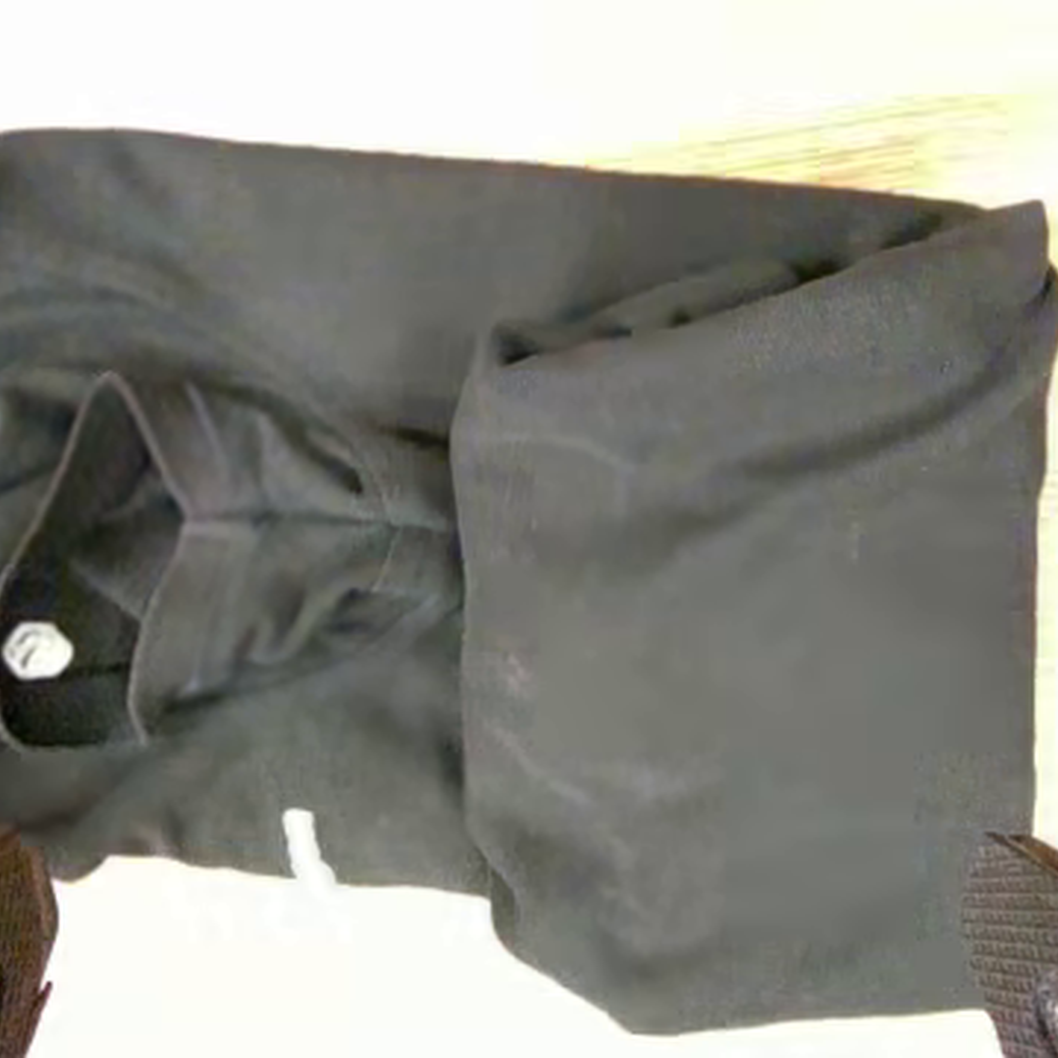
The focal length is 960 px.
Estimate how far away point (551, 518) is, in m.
0.229
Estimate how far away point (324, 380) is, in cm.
26.7
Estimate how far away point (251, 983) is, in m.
0.313
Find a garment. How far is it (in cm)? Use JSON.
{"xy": [168, 333], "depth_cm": 27.6}
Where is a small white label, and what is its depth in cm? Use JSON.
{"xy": [39, 650], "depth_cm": 28.0}
